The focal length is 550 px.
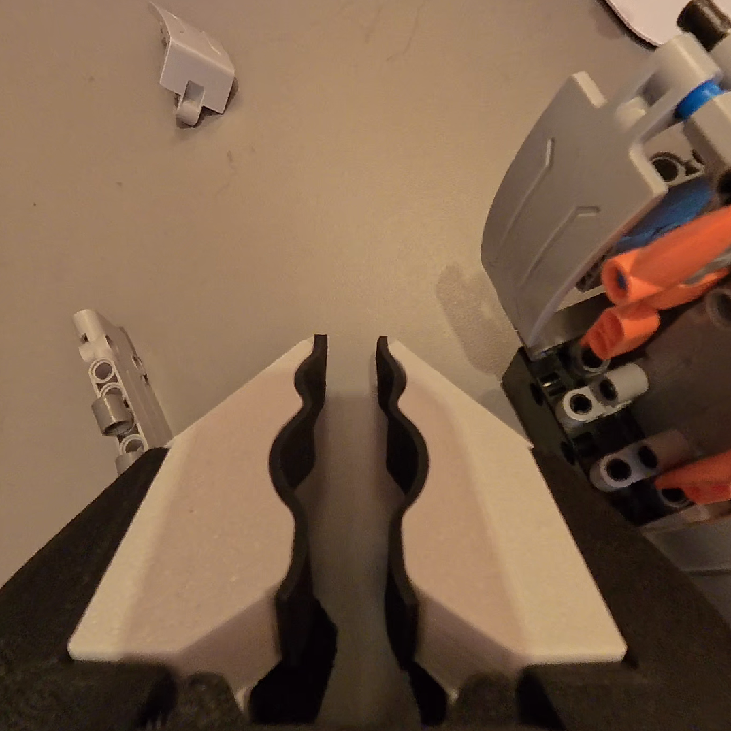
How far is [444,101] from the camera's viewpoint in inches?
7.80

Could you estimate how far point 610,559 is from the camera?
7.4 centimetres

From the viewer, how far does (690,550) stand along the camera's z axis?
0.286 ft

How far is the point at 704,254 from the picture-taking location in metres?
0.074

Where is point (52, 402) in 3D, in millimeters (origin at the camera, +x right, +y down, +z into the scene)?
(-98, 12, 169)

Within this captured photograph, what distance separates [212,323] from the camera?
0.573ft

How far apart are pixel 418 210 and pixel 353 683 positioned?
141 mm

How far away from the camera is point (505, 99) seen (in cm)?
19.7

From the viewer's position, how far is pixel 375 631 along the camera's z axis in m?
0.140

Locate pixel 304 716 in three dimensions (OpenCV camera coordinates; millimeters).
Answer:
(-15, 89, 134)

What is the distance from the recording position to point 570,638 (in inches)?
2.52

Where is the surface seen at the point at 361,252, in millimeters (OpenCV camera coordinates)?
(-2, -36, 180)

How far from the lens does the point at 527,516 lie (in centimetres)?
8.1
